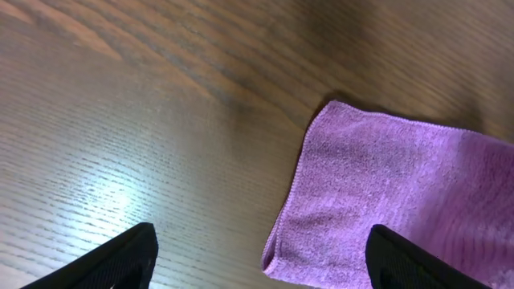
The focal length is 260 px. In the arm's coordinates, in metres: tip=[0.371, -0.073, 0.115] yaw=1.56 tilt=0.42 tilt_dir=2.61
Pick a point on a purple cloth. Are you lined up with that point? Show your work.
Purple cloth: pixel (414, 177)
Where the gripper would land: (224, 172)
Gap right in the picture ≈ 0.181 m
Gap up in the picture ≈ -0.008 m
Picture right, in the arm's axes = (cos(yaw), sin(yaw)) = (cos(1.56), sin(1.56)) = (0.011, 1.000)
Picture up, in the arm's axes = (-sin(yaw), cos(yaw)) = (-1.000, 0.011)
Move = gap right × picture right + gap up × picture up = 0.181 × (0.011, 1.000) + (-0.008) × (-1.000, 0.011) = (0.010, 0.181) m
Goal = tip + move = (0.371, -0.073) + (0.010, 0.181) = (0.381, 0.108) m
Length of the move = √(0.010² + 0.181²) = 0.181 m
Lined up (within 0.02 m)? 0.181 ≥ 0.02, so no
